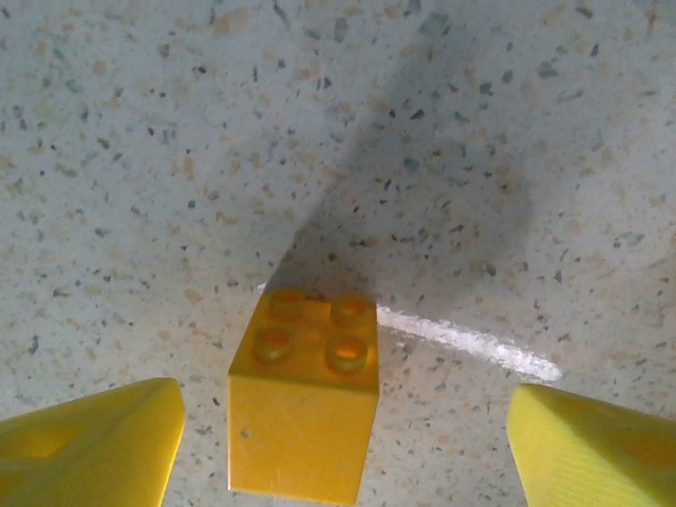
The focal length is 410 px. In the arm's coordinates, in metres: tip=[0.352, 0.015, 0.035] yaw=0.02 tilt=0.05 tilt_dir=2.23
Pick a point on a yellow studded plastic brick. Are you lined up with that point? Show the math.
Yellow studded plastic brick: at (303, 370)
Spot straight below the gripper: (343, 403)
Error right in the image ≈ -0.009 m
Error up in the image ≈ 0.011 m
Image right, in the arm's axes = (cos(yaw), sin(yaw)) = (cos(0.02), sin(0.02)) = (1.000, 0.020)
Image up, in the arm's axes = (-sin(yaw), cos(yaw)) = (-0.020, 1.000)
Move = error right × image right + error up × image up = -0.009 × (1.000, 0.020) + 0.011 × (-0.020, 1.000) = (-0.009, 0.011) m
Goal = tip + move = (0.352, 0.015) + (-0.009, 0.011) = (0.343, 0.026) m
Length of the move = √((-0.009)² + 0.011²) = 0.014 m
Lined up (within 0.02 m)? 0.014 < 0.02, so yes
